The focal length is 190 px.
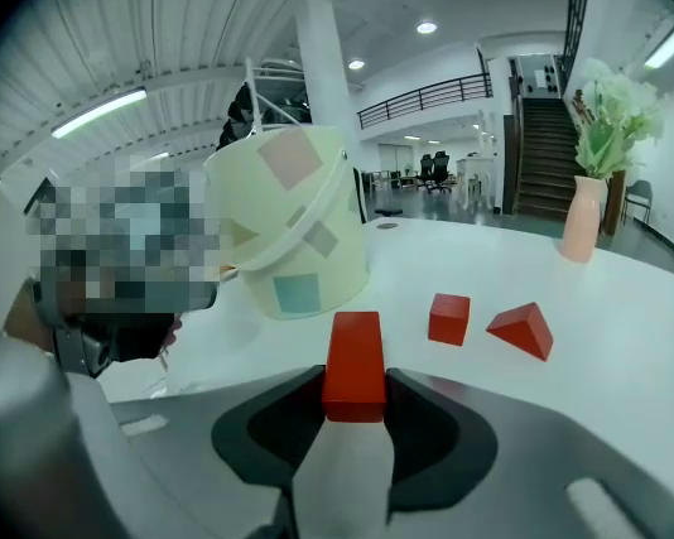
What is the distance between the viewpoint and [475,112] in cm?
343.5

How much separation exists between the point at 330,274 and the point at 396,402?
140 millimetres

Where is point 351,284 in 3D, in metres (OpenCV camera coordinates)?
(0.017, 0.018, 0.220)

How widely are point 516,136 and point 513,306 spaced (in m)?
2.833

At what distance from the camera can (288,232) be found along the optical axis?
169 mm

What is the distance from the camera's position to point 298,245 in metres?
0.176

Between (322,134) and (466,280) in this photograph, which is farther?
(466,280)

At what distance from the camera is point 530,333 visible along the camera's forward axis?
9.6cm

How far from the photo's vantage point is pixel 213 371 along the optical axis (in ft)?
0.535

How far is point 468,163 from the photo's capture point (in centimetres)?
205.7

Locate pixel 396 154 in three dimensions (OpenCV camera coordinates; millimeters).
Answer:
(1809, -3644, 5320)

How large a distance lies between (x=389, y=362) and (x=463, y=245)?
0.875 feet

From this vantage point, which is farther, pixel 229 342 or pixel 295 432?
pixel 229 342

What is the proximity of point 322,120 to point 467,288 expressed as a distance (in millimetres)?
1622

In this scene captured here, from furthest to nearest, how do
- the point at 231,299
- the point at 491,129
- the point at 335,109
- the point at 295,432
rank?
the point at 491,129 > the point at 335,109 > the point at 231,299 > the point at 295,432

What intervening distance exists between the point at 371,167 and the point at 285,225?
6.468 meters

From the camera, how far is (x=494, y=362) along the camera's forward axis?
0.347 ft

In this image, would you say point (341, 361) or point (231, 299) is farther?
point (231, 299)

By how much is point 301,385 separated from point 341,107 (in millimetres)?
1754

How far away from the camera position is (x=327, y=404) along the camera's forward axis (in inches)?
3.26

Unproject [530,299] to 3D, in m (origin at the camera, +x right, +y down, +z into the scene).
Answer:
(0.206, 0.032, 0.143)

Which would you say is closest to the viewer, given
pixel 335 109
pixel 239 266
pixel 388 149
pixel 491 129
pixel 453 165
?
pixel 239 266

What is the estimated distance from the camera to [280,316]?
0.217m
